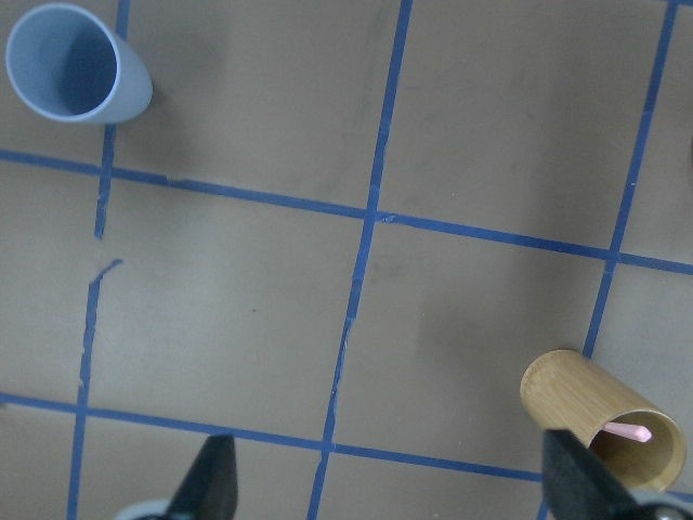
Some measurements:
[request] Need depth of the spot at (439, 426) from the camera.
A: 105.3 cm B: 218.8 cm C: 24.4 cm D: 50.6 cm
[reply] D
[request] Find the distance between the spot at (37, 334) and the camera.
A: 90.6 cm B: 47.5 cm C: 173.0 cm D: 24.9 cm
[reply] B
[request] Depth reading at the spot at (155, 226)?
A: 24.2 cm B: 45.8 cm C: 163.8 cm D: 86.6 cm
[reply] B
[request] How far off is the spot at (43, 152) from whoever took this picture?
A: 9.7 cm B: 16.1 cm C: 26.7 cm D: 44.2 cm
[reply] D
[request] what depth is the spot at (266, 183) at
A: 45.3 cm B: 73.4 cm C: 118.9 cm
[reply] A
[request] How much distance separates the camera from the spot at (134, 150)?
A: 96.5 cm B: 44.4 cm
[reply] B
